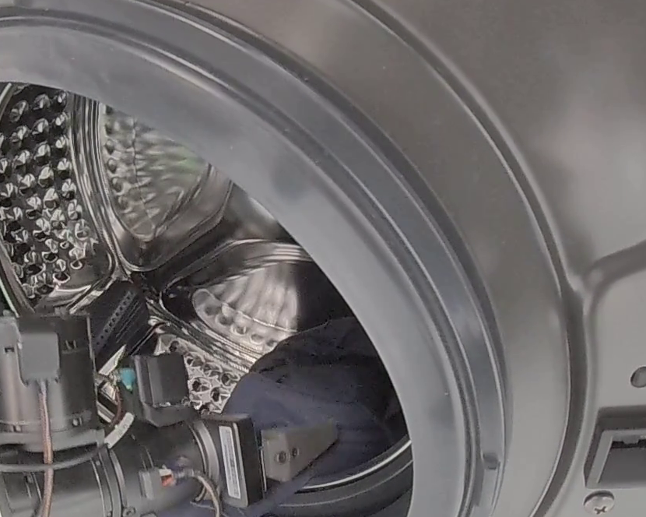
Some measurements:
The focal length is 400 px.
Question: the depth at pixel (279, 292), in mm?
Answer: 445 mm

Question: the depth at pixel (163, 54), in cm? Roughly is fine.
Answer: 7 cm

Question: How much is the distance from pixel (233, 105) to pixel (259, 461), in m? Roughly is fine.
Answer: 0.19 m

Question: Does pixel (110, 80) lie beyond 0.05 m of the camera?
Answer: yes

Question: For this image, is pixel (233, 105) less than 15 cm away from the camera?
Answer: yes

